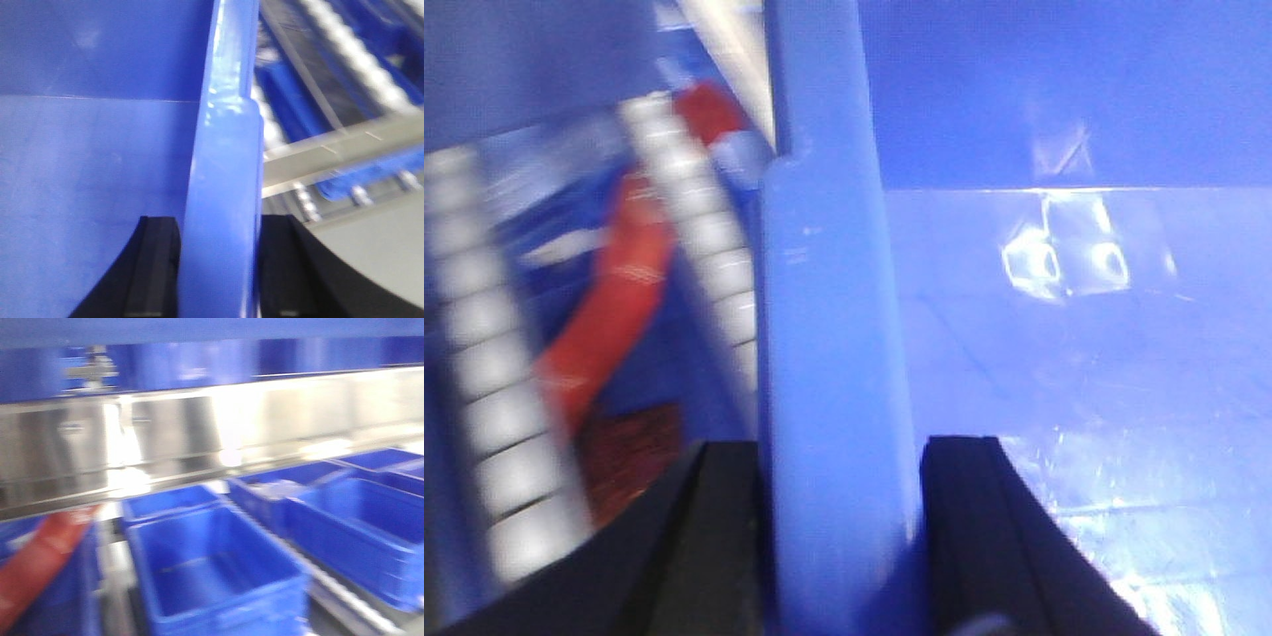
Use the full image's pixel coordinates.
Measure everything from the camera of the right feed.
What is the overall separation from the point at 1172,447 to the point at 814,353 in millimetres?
245

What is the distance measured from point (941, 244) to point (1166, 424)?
12.7 centimetres

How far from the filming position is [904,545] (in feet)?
0.284

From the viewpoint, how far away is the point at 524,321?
15.45 inches

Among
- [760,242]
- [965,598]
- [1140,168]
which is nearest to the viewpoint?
[965,598]

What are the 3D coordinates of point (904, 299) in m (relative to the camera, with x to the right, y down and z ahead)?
(0.033, 0.005, 0.295)

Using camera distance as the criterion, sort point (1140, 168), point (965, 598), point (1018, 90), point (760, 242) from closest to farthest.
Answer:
point (965, 598) → point (760, 242) → point (1018, 90) → point (1140, 168)

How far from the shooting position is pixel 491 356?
14.85 inches

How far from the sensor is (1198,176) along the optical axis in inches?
13.05

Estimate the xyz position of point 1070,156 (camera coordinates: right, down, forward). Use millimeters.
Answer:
(113, -63, 310)

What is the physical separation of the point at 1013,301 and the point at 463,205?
364mm

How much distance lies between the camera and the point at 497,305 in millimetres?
401

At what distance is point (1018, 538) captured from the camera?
81mm

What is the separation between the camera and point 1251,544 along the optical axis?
0.895ft

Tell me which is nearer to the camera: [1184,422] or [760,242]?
[760,242]

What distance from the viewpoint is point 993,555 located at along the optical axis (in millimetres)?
79

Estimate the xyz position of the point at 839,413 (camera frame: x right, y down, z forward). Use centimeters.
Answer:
(0.1, 1.8, 9.5)

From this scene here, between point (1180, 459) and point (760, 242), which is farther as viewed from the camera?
point (1180, 459)

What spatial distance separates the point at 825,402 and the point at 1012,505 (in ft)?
0.095

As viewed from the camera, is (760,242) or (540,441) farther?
(540,441)

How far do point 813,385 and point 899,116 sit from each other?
0.199m

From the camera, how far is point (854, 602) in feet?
0.274

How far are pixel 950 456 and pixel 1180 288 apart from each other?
0.889 feet
